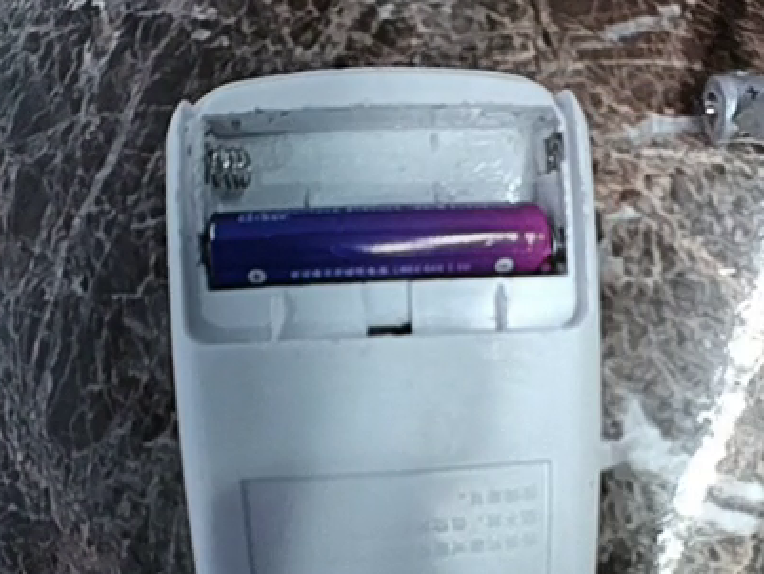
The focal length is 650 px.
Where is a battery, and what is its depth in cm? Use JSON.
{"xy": [433, 241], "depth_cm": 8.1}
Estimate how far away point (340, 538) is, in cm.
7.7
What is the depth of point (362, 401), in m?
0.08
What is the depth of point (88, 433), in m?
0.11
